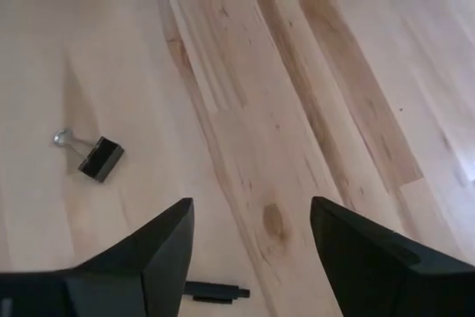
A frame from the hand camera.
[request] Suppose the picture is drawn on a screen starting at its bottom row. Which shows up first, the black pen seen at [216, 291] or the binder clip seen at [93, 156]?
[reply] The black pen
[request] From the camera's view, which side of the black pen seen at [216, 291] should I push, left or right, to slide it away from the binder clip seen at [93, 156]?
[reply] Left
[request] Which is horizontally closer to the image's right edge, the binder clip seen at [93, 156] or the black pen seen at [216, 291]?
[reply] The black pen
